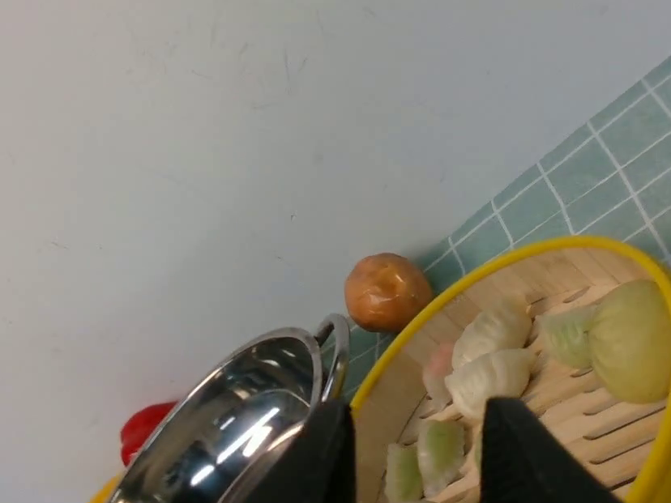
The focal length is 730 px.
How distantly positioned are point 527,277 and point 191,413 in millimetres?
343

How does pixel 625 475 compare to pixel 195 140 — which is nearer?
pixel 625 475

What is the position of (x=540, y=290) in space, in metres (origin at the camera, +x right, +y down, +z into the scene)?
(0.118, 0.022, 0.417)

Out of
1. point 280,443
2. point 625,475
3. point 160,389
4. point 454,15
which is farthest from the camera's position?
point 160,389

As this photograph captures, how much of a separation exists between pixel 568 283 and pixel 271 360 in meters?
0.277

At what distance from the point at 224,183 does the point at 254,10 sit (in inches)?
5.64

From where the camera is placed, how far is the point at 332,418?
0.106m

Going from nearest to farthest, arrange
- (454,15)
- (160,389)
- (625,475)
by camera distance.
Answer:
(625,475), (454,15), (160,389)

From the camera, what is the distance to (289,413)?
1.981ft

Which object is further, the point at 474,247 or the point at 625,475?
the point at 474,247

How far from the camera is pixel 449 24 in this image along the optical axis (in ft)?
1.745

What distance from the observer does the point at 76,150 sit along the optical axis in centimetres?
61.1

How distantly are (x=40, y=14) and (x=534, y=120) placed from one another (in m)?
0.376

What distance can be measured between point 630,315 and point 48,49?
0.467m

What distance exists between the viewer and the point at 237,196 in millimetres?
621

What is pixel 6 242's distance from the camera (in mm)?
661

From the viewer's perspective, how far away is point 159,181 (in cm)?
61.9

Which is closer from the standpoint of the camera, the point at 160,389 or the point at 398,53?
the point at 398,53

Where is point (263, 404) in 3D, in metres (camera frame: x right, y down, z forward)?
(-0.060, 0.128, 0.618)

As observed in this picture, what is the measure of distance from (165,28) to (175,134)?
8.2 cm

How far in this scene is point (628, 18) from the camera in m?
0.518

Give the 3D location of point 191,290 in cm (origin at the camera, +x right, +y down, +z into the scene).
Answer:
(-12.9, 3.5, 67.2)

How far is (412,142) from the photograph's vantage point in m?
0.581
